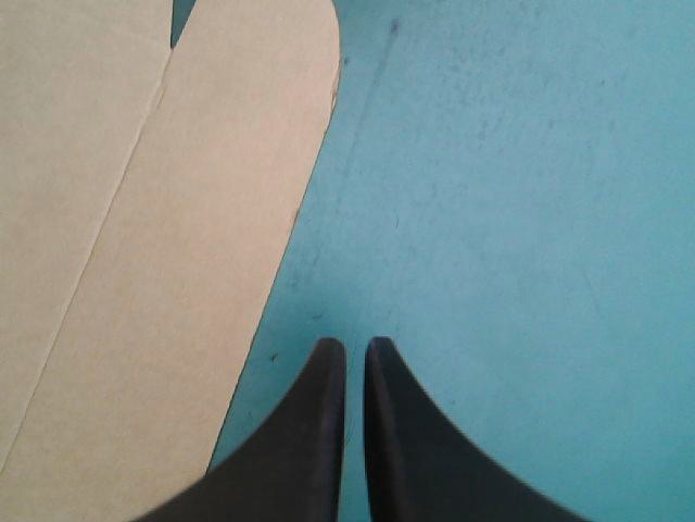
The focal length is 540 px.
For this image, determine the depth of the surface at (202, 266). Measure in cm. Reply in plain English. The distance between the lens and the surface at (202, 266) is 30.0 cm.
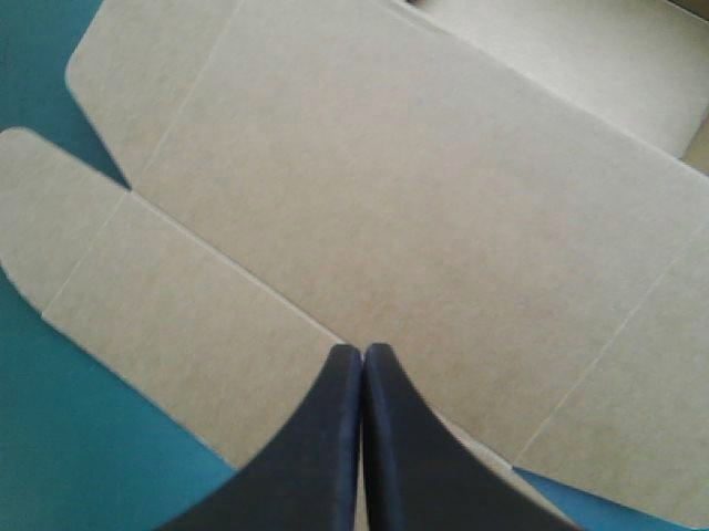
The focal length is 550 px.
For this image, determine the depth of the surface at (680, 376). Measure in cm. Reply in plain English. The distance between the lens and the surface at (680, 376) is 30.4 cm.
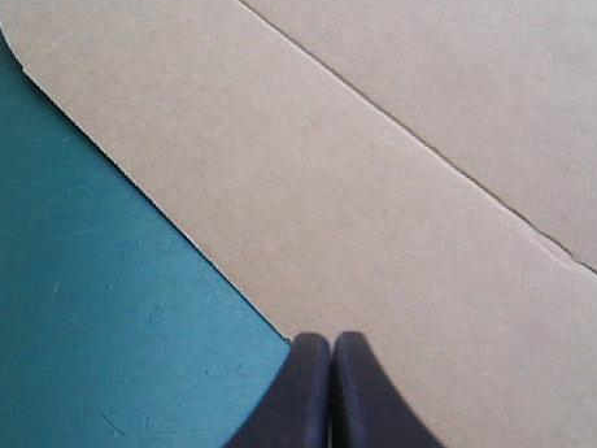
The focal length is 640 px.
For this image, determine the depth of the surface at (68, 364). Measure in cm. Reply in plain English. The distance between the lens and the surface at (68, 364) is 24.8 cm.
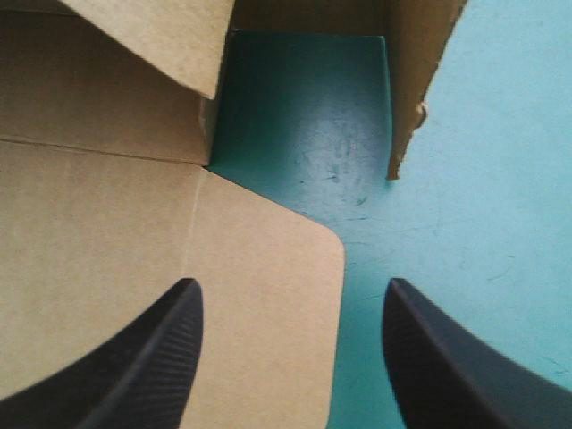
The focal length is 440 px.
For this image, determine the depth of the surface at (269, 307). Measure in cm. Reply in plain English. The distance between the lens and the surface at (269, 307) is 26.6 cm.
